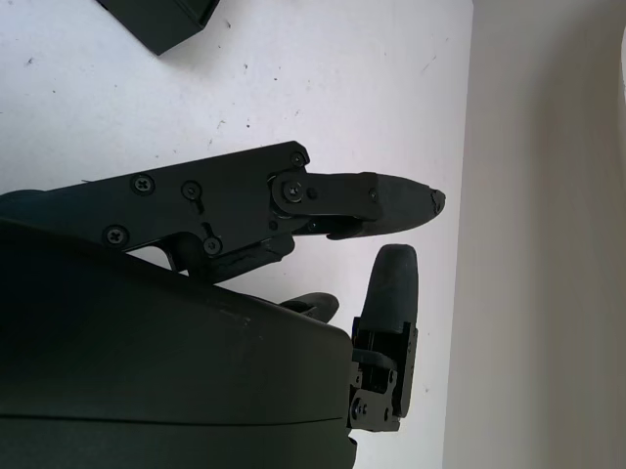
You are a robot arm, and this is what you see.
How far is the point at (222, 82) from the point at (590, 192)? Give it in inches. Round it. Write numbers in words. twenty-seven inches
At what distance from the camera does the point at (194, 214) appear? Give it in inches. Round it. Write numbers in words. three inches
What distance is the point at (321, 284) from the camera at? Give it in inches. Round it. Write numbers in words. thirteen inches
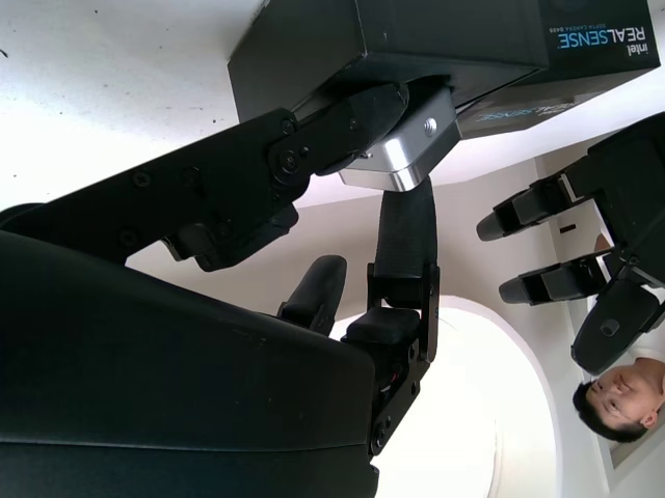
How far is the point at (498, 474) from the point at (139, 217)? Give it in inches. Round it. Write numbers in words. sixty-eight inches
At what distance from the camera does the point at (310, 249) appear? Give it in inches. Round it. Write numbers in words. thirty-eight inches
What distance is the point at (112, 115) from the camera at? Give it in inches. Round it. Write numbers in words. eight inches
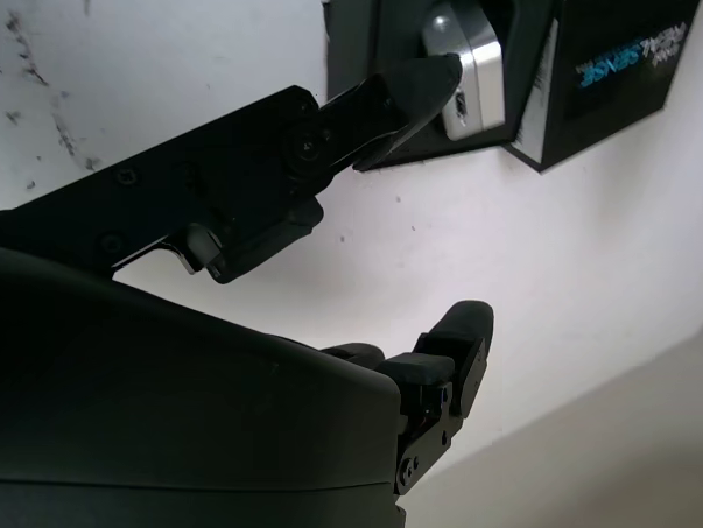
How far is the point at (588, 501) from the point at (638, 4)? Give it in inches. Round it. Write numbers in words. thirty-three inches
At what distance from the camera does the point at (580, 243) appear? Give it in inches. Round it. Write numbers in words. sixteen inches
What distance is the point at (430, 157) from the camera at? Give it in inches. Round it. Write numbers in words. eight inches
